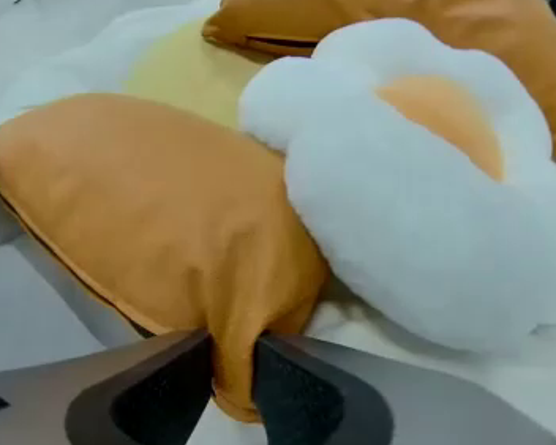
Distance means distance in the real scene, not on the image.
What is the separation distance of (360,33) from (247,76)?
0.158 m

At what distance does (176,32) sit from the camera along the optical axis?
31.8cm

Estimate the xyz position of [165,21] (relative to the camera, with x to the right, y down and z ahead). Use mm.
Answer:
(-197, -382, 331)

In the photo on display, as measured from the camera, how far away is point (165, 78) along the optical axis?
0.283m

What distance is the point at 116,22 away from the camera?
32.0 centimetres

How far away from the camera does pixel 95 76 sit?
26.8cm

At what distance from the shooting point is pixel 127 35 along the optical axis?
12.03 inches

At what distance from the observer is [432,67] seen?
0.182 metres

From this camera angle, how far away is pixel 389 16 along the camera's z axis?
0.678 feet

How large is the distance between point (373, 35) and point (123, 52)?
376 mm

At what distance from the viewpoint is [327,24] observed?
0.238 m

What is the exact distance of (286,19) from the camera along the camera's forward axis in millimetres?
247

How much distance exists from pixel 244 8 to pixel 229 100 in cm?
13.4

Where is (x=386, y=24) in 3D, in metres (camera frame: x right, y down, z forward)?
(0.114, -0.190, 0.188)

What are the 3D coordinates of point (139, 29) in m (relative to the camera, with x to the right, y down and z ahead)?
(-0.241, -0.362, 0.316)
